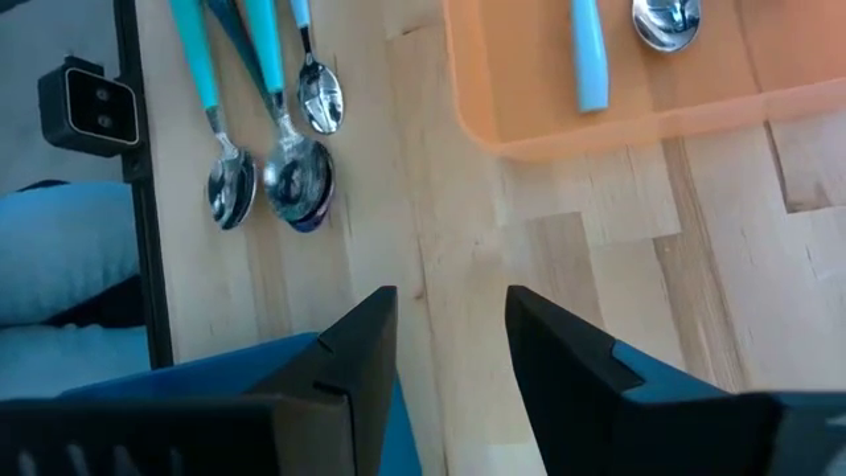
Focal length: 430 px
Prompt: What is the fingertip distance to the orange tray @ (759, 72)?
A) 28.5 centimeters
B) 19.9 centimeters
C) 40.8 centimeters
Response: B) 19.9 centimeters

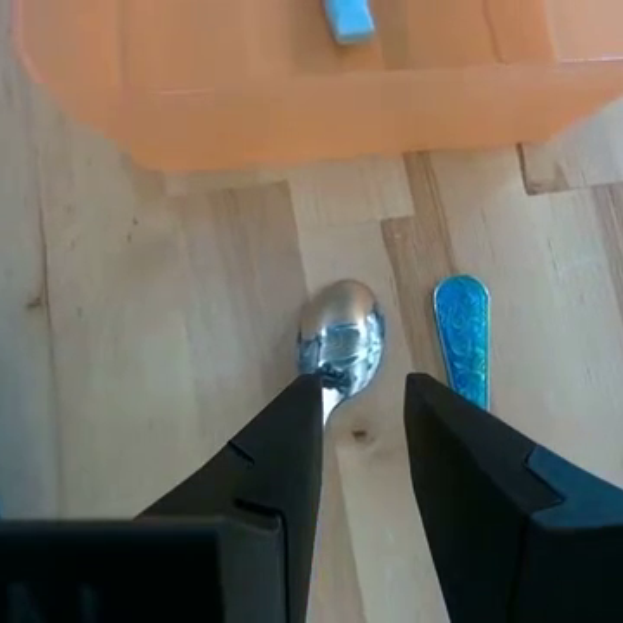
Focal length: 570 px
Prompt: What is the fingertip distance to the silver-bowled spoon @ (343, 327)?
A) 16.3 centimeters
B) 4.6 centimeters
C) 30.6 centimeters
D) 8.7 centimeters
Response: D) 8.7 centimeters

